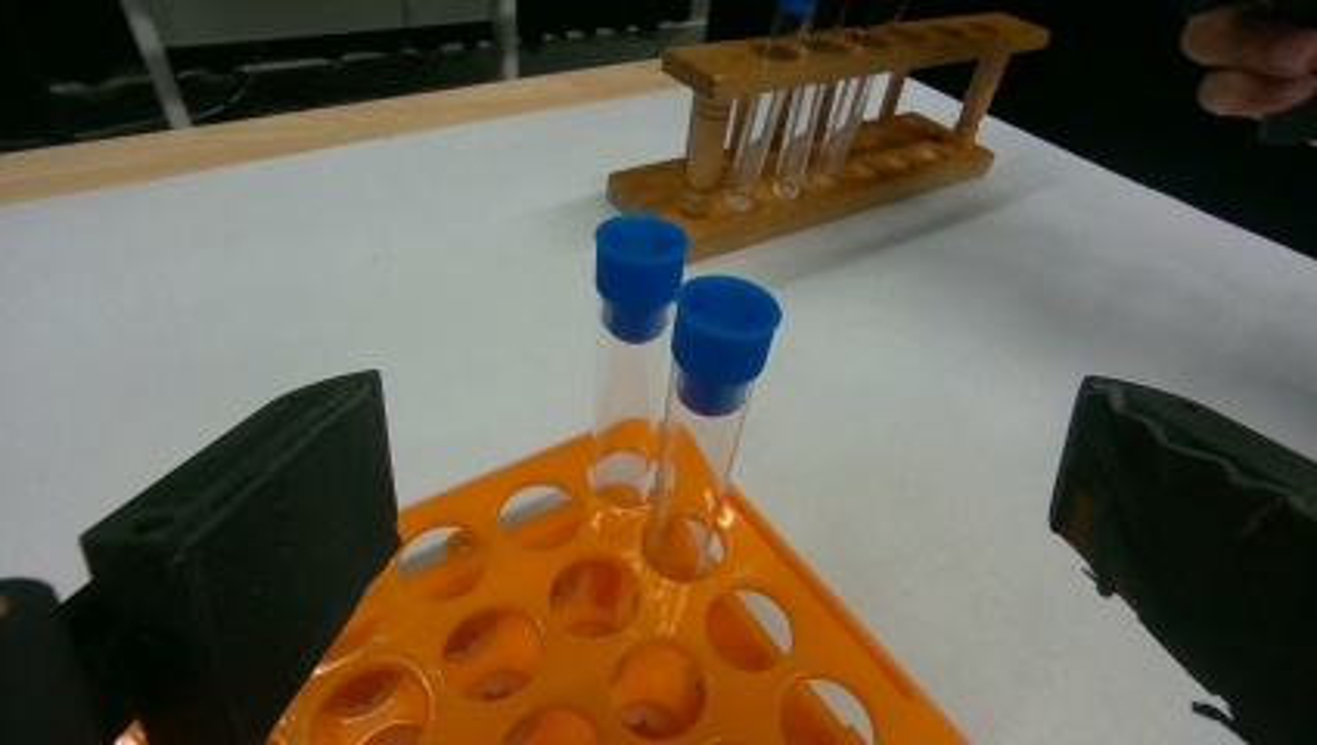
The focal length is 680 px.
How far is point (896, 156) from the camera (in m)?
0.40
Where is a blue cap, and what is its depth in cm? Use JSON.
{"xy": [641, 240], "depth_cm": 11.8}
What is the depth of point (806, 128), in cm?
32.2
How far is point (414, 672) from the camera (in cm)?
12.2
